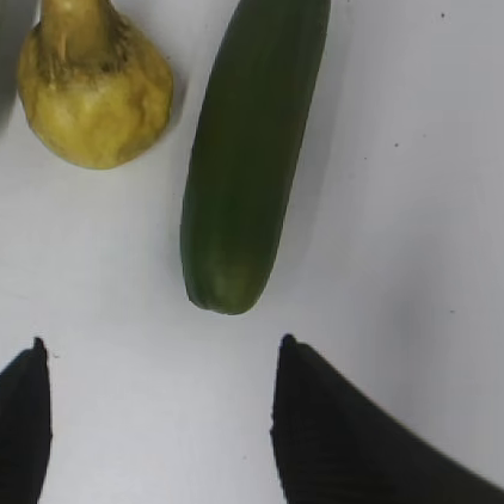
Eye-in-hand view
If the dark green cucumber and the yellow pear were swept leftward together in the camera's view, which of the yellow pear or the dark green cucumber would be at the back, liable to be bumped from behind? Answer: the dark green cucumber
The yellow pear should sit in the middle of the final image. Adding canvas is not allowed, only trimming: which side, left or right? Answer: right
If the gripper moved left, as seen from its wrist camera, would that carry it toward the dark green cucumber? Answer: no
